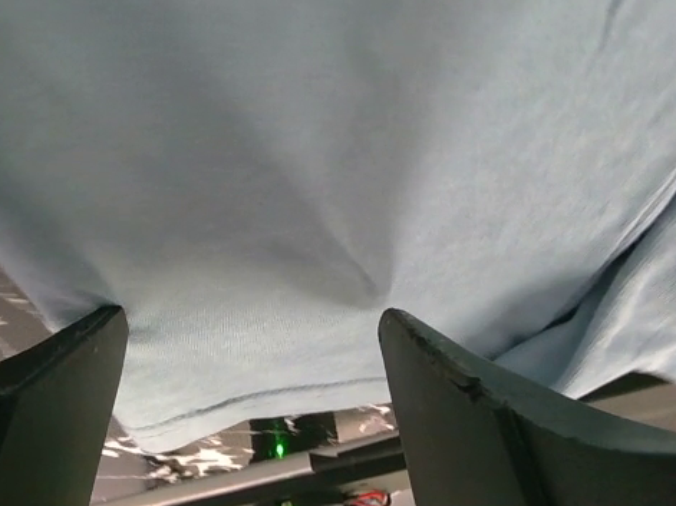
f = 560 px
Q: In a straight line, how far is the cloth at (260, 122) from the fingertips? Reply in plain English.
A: Distance from the claw tips to the cloth at (260, 122) is estimated at 6.3 centimetres.
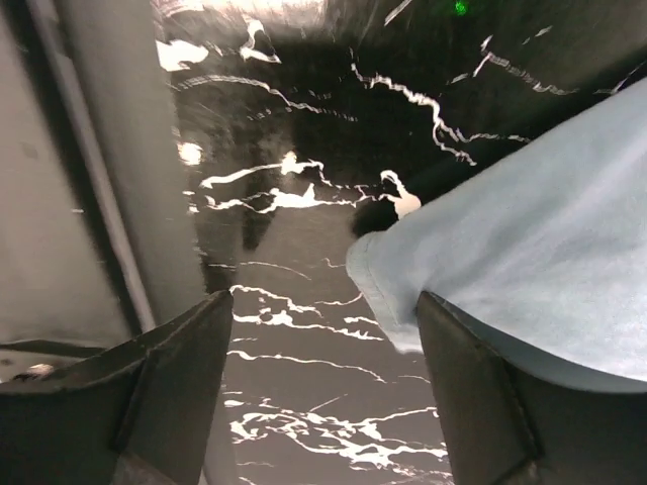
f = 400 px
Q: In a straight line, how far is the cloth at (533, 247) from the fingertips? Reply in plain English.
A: Distance from the claw tips to the cloth at (533, 247) is estimated at 7.5 centimetres.
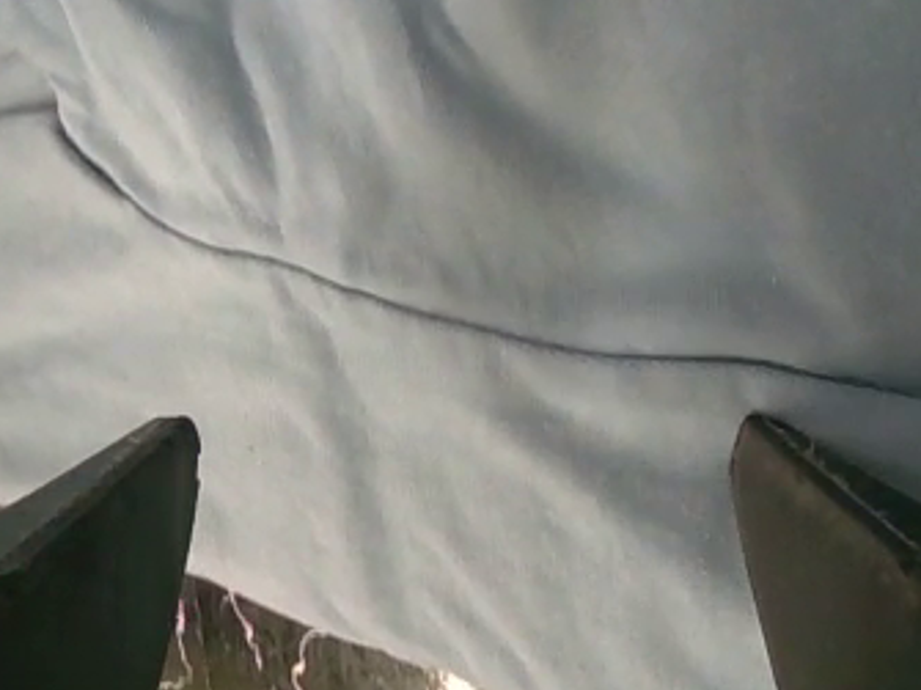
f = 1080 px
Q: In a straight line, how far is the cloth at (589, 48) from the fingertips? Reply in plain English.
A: Distance from the claw tips to the cloth at (589, 48) is estimated at 5.6 centimetres.
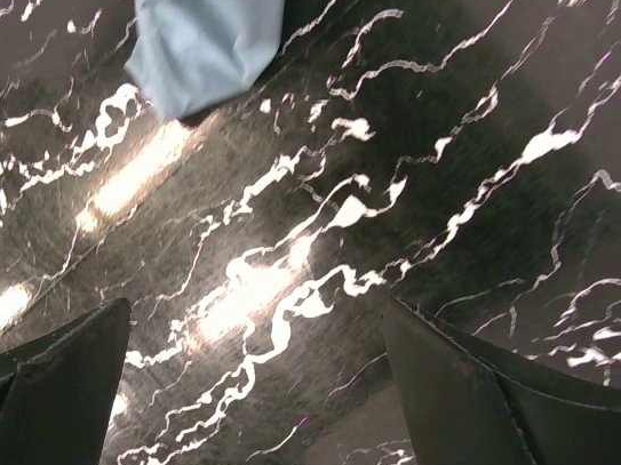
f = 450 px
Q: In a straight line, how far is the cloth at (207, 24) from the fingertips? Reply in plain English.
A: Distance from the claw tips to the cloth at (207, 24) is estimated at 17.1 centimetres.
